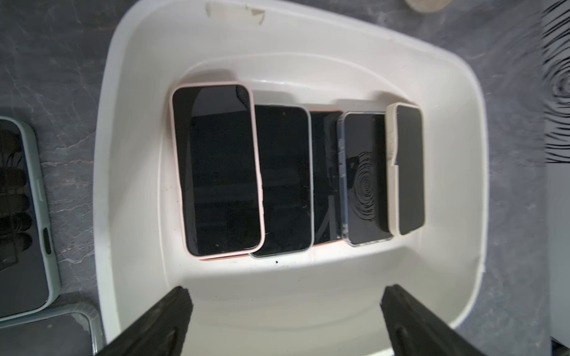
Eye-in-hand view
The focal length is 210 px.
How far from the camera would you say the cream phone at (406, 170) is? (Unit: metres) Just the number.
0.252
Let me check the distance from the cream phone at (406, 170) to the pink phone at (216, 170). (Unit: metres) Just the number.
0.222
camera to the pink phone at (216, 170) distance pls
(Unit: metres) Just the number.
0.191
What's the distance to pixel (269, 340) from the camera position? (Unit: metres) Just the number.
0.193
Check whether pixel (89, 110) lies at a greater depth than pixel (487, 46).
Nope
